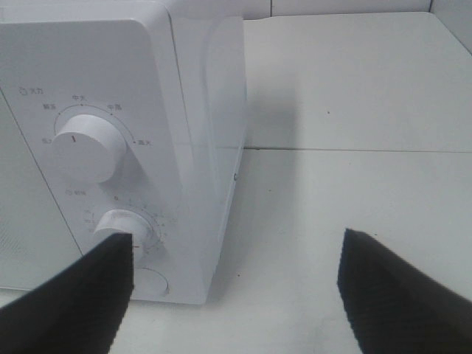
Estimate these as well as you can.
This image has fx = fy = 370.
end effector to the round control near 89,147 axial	10 cm.
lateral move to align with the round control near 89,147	8 cm left.
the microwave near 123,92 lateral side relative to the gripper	Left.
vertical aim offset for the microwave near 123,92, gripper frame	4 cm up.
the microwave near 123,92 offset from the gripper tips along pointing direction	10 cm.
